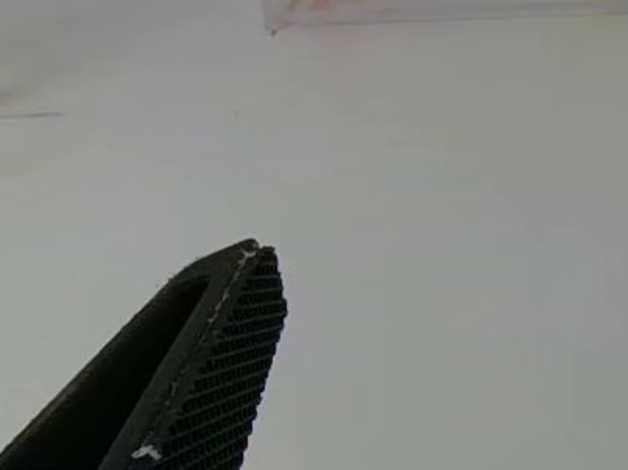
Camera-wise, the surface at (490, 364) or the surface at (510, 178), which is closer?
The closer one is the surface at (490, 364).

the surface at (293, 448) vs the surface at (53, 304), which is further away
The surface at (53, 304), I'd say.

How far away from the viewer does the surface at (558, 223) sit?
Around 378 mm.

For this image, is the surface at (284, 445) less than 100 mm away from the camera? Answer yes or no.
No.

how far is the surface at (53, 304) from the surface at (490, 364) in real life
Around 164 mm.

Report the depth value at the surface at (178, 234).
421 mm, roughly.

